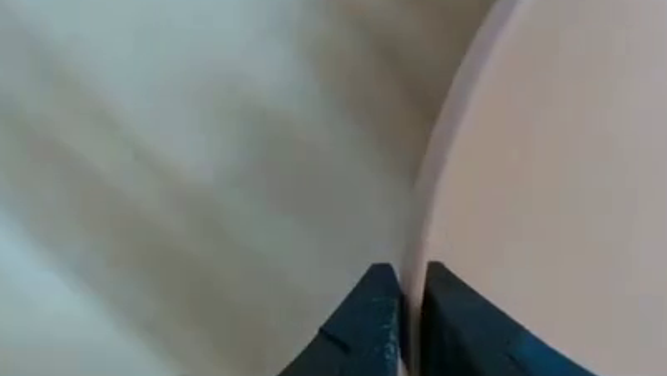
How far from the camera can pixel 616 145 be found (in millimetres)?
126

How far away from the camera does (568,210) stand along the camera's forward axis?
12.3cm

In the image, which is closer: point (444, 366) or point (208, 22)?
point (444, 366)

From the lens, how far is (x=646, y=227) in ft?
0.45

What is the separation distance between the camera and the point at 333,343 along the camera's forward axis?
2.79 inches

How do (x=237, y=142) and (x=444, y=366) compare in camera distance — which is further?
(x=237, y=142)

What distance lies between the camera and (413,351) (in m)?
0.09

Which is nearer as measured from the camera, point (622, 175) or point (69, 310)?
point (622, 175)

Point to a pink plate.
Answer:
(662, 145)

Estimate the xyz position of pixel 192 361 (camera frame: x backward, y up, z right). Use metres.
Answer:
(-0.183, -0.059, -0.047)

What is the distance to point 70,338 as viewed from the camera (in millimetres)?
183

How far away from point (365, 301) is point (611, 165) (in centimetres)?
7.8

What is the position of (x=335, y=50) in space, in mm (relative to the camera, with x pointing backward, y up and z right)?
(-149, 38, 1)

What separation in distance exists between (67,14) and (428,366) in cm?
13.4

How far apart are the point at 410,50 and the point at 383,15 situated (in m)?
0.01

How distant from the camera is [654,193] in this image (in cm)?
13.5

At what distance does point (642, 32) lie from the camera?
0.12m

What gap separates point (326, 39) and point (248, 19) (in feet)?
0.07
